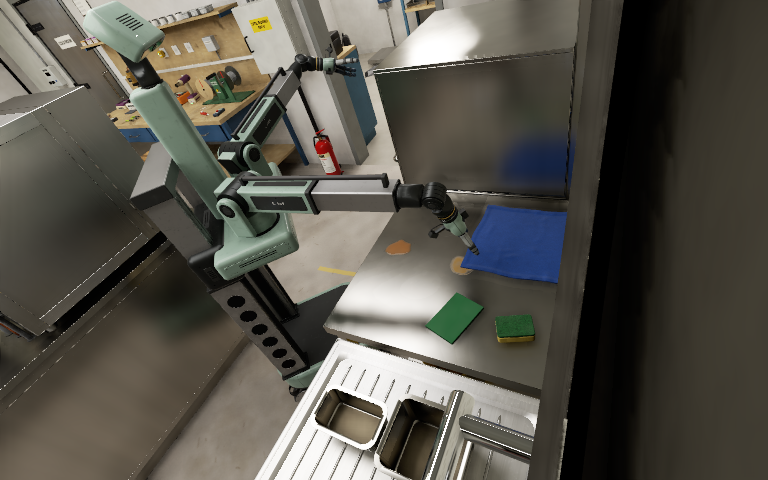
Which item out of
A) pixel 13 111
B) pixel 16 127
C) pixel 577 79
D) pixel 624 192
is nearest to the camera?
pixel 577 79

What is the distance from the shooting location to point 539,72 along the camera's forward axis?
109.8 centimetres

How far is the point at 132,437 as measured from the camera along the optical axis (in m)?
1.778

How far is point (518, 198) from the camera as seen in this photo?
1405 millimetres

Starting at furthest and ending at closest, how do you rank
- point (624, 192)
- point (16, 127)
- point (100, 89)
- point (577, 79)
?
1. point (100, 89)
2. point (624, 192)
3. point (16, 127)
4. point (577, 79)

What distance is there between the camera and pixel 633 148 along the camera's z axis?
2310 millimetres

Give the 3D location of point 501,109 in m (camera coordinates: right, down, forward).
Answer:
(0.384, -0.427, 1.224)

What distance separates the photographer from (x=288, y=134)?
3.809m

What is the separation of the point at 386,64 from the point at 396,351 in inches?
38.59

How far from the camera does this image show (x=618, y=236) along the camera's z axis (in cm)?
222.7

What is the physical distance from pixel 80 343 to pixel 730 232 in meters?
2.056

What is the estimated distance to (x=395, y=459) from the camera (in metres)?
0.815

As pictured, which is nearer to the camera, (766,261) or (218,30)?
(766,261)

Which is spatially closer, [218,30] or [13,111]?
[13,111]

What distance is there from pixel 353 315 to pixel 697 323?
2.828 feet

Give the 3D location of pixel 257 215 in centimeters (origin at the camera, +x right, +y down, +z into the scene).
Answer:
(-42.2, -8.2, 124.8)

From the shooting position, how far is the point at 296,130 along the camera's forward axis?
3719 mm

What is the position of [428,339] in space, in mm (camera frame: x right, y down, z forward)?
(127, 284, 1069)

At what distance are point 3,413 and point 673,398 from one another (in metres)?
2.050

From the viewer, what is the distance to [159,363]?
1.849m

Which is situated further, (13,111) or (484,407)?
(13,111)

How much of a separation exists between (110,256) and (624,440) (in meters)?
2.036

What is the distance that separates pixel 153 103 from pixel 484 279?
1148 mm
